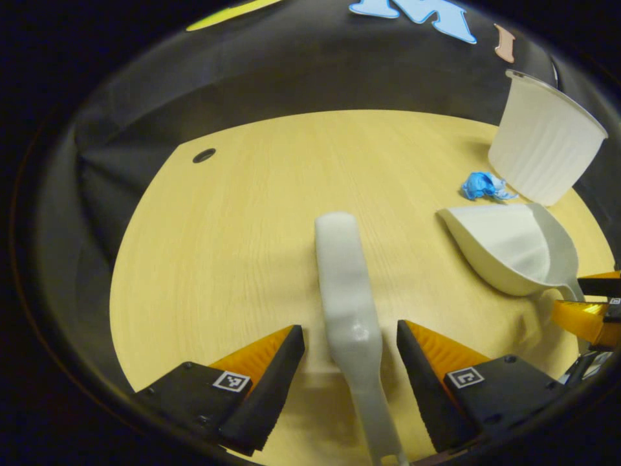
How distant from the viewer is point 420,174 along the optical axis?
0.280 meters

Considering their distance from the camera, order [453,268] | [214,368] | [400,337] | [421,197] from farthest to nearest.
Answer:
[421,197] > [453,268] > [400,337] > [214,368]

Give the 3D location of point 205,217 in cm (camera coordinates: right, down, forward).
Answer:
(-15.3, -2.4, 26.7)

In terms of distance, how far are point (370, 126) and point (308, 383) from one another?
50.5cm

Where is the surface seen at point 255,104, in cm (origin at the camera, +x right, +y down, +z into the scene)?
(-14.7, -34.0, 38.5)

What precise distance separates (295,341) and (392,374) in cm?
9.5

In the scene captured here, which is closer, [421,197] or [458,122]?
[421,197]

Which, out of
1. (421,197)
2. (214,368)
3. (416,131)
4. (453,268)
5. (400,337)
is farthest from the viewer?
(416,131)

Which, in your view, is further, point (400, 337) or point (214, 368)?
point (400, 337)

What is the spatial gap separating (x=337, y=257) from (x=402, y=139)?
353 mm

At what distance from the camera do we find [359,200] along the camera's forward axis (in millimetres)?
255

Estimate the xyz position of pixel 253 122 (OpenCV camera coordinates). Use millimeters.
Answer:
(-158, -315, 439)

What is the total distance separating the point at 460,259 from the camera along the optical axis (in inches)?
7.41

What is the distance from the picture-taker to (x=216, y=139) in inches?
16.35

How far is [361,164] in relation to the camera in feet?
0.991

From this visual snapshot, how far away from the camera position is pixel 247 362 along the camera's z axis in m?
0.093

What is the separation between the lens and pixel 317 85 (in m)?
0.360

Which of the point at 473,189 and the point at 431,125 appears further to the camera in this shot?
the point at 431,125

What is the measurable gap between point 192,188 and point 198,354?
29.0 cm

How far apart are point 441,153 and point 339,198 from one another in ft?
0.842

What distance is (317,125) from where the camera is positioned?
0.399 m

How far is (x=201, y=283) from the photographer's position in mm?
208

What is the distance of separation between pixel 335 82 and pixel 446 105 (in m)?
0.348
